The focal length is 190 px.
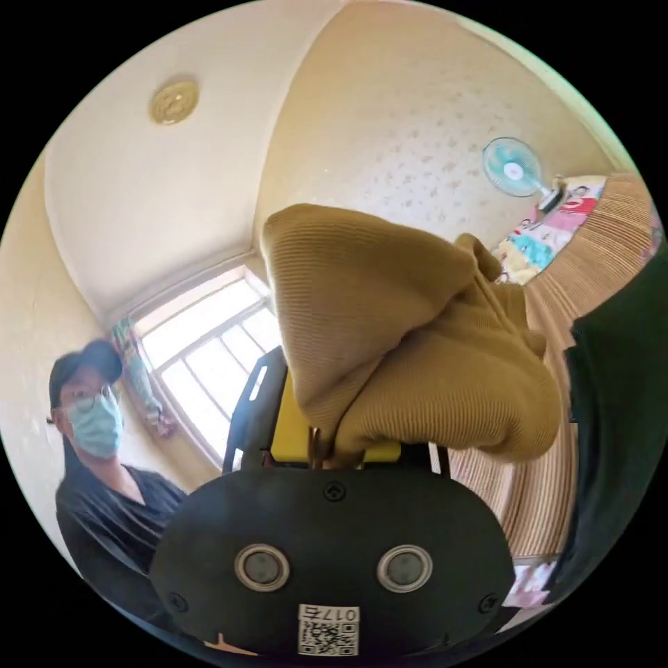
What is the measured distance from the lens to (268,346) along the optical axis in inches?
101.57
